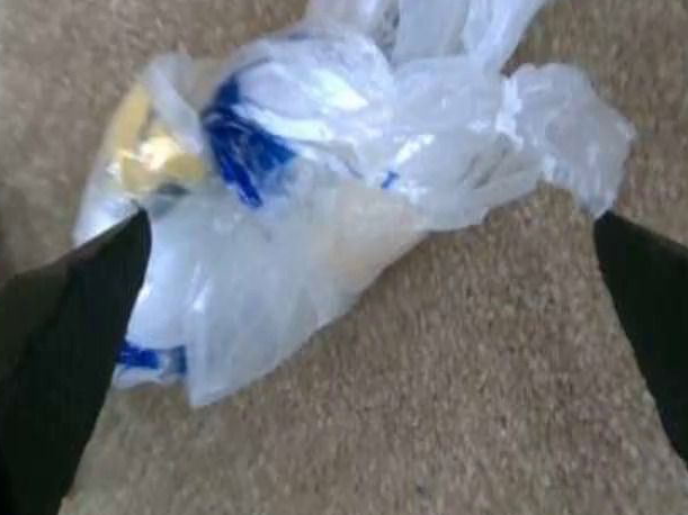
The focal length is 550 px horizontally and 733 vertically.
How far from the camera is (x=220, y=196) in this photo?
140mm

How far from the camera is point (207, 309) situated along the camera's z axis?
0.470ft

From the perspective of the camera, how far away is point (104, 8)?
0.17m

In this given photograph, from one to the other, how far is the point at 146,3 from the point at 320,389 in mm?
101

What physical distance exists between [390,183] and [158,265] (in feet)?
0.21

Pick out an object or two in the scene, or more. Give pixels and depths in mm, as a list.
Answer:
- blue-white packet [318,166]: 137 mm

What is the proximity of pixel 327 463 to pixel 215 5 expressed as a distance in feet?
0.34

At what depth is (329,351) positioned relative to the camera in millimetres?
147

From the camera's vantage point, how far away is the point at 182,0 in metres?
0.16

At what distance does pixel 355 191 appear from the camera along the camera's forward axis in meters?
0.14

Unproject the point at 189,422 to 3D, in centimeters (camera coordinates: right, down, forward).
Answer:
(-4.3, 3.5, 15.2)

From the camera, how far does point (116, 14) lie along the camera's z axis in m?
0.16

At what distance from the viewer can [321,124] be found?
13.5 cm

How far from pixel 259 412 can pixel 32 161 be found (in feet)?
0.31

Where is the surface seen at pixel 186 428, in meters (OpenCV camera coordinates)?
(-0.044, 0.036, 0.152)
